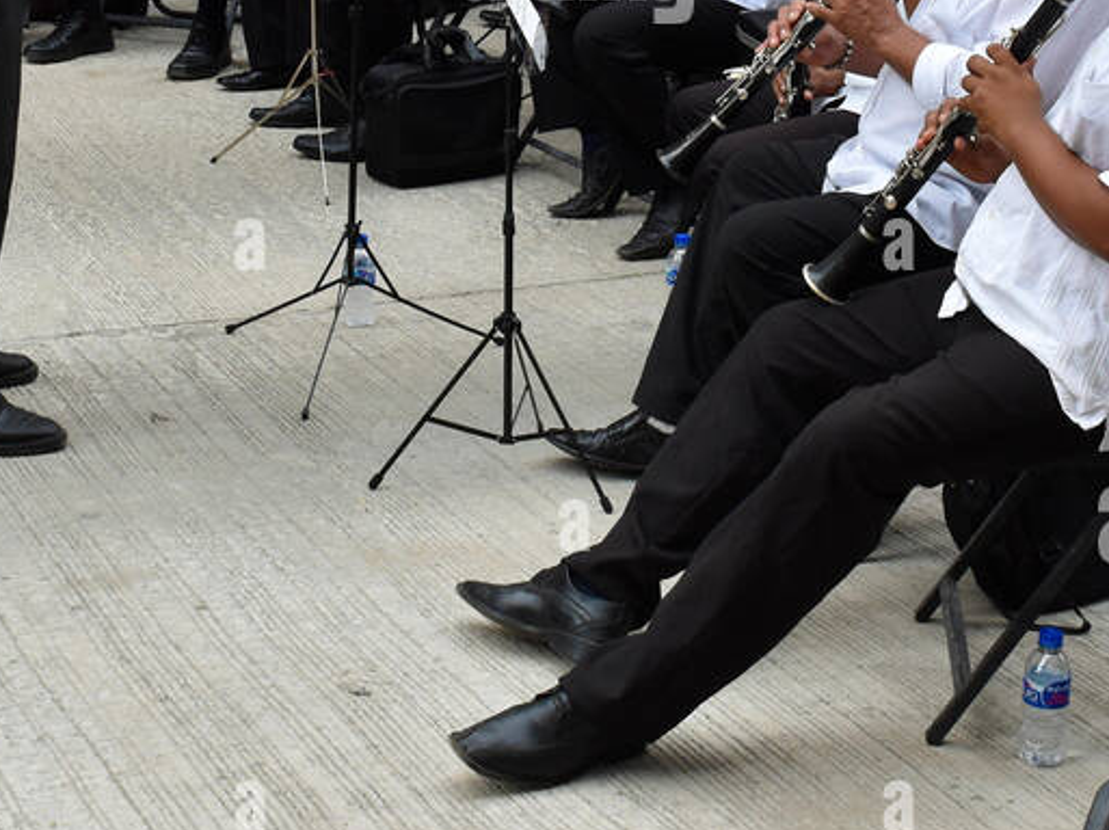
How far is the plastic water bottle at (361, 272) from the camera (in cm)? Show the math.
Edges: (363, 231), (350, 326)
Physical span ≈ 22.6 cm
Span in the image = √((363 − 350)² + (326 − 231)²) = 96 px
Focal length ≈ 2480 px
Depth = focal length × physical span ÷ span in the image = 2480 × 22.6 ÷ 96 = 583.8 cm
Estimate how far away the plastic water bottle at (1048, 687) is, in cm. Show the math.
Edges: (1050, 625), (1042, 768)
Physical span ≈ 22.2 cm
Span in the image = √((1050 − 1042)² + (768 − 625)²) = 143 px
Depth = focal length × physical span ÷ span in the image = 2480 × 22.2 ÷ 143 = 385.0 cm
